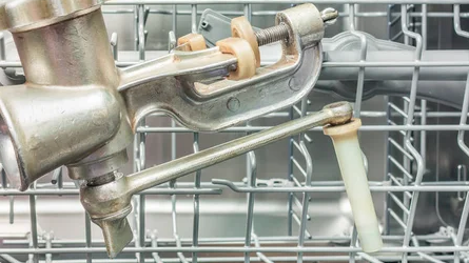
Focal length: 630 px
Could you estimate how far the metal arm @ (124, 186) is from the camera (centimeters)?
Relative to the camera, the metal arm @ (124, 186) sits at a depth of 39.8 centimeters.
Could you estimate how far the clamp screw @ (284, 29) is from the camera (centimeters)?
Relative to the camera, the clamp screw @ (284, 29) sits at a depth of 41.5 centimeters.
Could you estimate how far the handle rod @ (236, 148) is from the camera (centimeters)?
Relative to the camera, the handle rod @ (236, 148) sits at a depth of 40.8 centimeters.
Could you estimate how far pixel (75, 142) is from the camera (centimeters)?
Relative to the camera, pixel (75, 142) sits at a depth of 36.7 centimeters.
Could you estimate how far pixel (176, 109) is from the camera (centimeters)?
Relative to the camera, pixel (176, 109) sits at a depth of 41.7 centimeters.
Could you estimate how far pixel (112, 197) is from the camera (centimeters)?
Relative to the camera, pixel (112, 197) sits at a depth of 39.4 centimeters.
